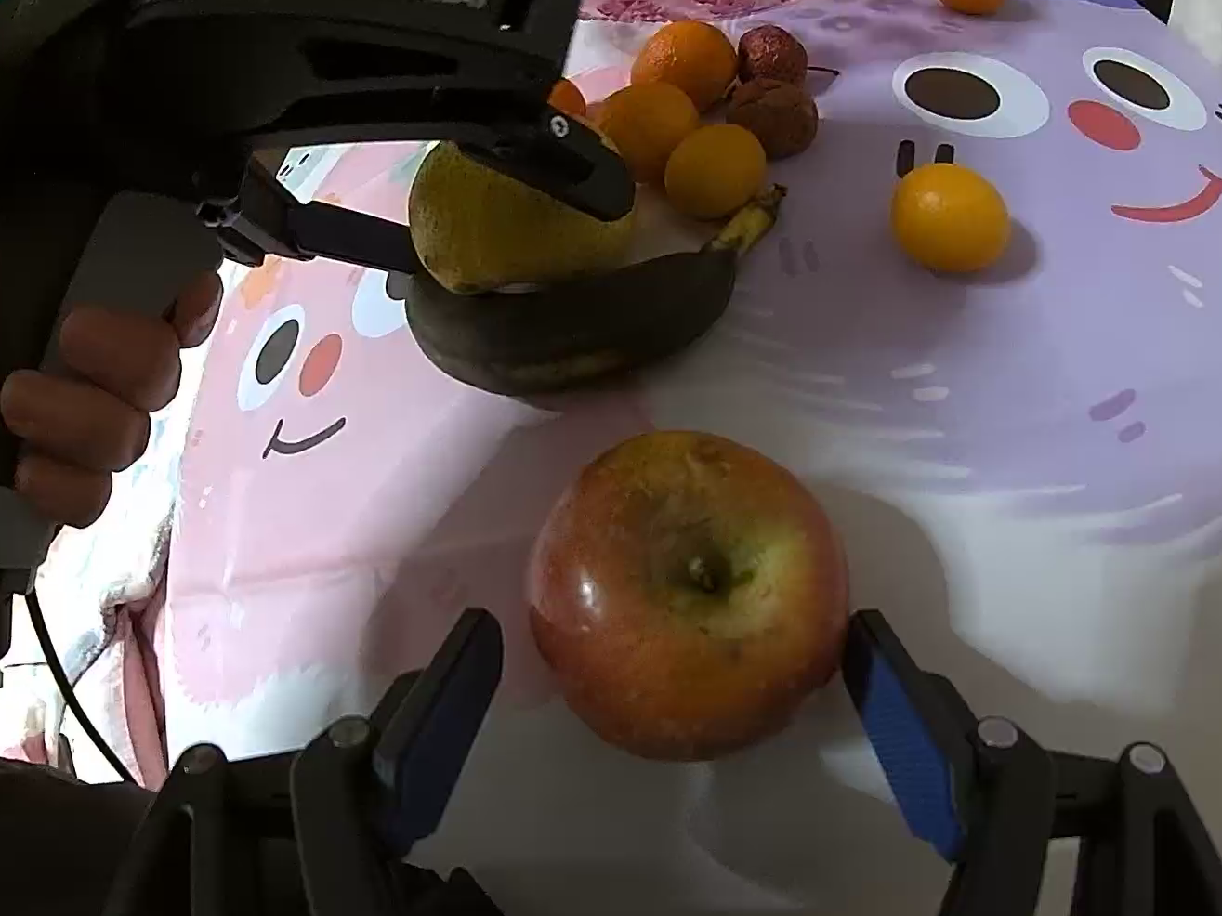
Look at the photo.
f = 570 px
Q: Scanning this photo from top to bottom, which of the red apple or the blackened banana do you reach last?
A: the red apple
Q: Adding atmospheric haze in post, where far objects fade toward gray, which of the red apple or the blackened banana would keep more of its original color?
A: the red apple
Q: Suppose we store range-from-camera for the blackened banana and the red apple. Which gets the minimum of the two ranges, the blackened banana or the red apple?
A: the red apple
